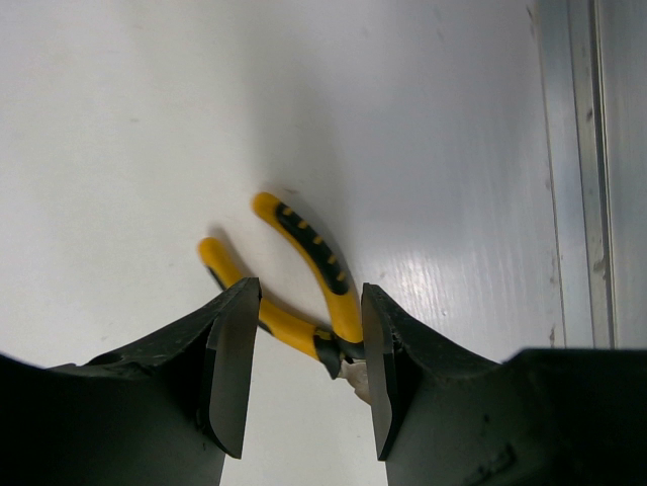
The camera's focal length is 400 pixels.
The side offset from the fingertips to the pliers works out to 1.3 cm to the right.
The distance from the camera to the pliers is 19.6 cm.
